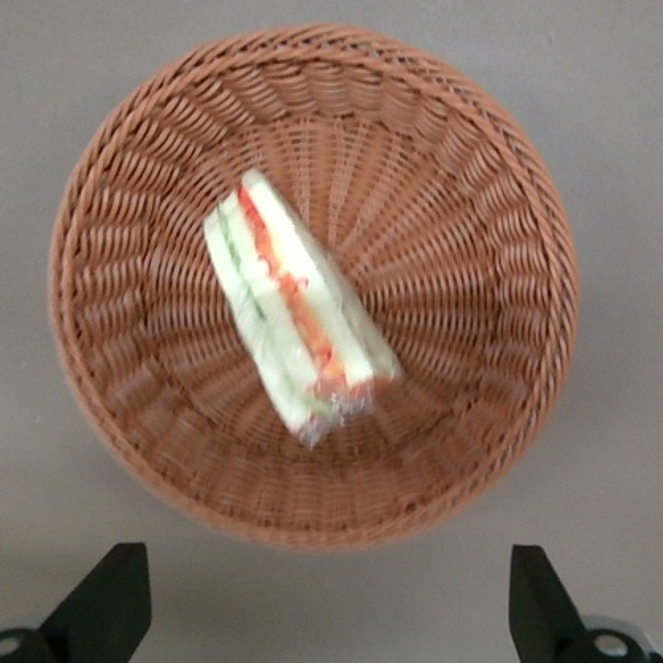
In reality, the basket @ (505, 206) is 286 mm wide.
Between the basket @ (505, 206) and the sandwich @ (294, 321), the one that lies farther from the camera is the basket.
